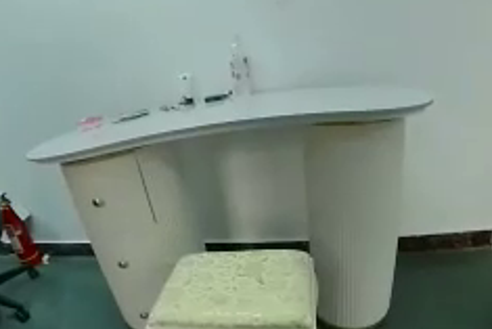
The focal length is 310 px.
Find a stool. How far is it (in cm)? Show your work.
Position in the image: (235, 290)
Endpoints: (153, 308), (315, 308)
Span in pixels = 315 - 153 = 162 px
Physical span ~ 33.2 cm
Depth = focal length * physical span / span in pixels = 310 * 33.2 / 162 = 63.5 cm
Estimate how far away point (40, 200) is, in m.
1.547
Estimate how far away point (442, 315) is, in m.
0.958
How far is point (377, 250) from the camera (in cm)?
83.9
